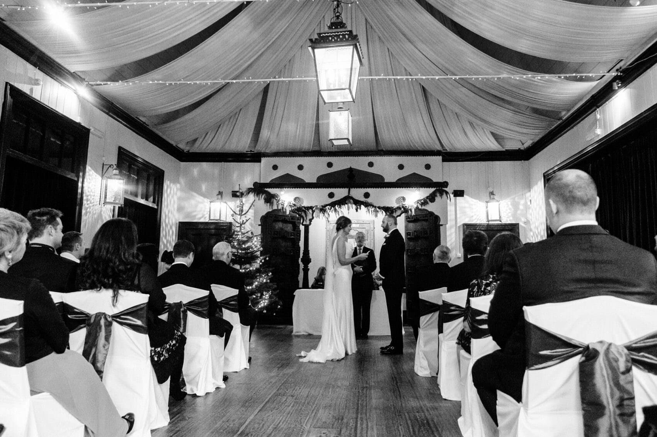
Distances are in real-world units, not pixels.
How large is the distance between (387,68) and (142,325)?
651 cm

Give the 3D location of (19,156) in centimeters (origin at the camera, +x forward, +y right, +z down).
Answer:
(504, -349, -70)

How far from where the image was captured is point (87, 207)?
640 cm

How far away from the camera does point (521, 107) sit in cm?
771

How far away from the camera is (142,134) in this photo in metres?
8.03

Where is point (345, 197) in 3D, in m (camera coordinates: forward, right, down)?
(9.39, 0.35, -0.44)

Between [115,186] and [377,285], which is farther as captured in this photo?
[377,285]

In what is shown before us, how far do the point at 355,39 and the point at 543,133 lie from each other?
5413mm

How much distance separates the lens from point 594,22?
173 inches

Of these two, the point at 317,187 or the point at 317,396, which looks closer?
the point at 317,396

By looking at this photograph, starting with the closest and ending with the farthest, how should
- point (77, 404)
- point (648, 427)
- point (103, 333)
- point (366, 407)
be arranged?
point (648, 427)
point (77, 404)
point (103, 333)
point (366, 407)

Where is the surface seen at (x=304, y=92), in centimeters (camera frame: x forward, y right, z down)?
(827, -45, -235)

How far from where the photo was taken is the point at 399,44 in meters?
6.79

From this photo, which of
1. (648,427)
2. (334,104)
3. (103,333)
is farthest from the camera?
(334,104)

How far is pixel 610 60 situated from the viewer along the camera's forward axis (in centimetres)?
515

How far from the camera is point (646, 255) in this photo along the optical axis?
1.62 metres

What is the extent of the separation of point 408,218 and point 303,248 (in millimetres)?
2290

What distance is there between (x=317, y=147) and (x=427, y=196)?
8.58ft

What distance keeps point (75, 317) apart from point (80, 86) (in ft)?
15.8

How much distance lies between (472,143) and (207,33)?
17.9 feet

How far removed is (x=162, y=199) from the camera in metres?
8.97

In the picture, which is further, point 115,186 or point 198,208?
point 198,208

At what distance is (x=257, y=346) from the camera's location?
618cm
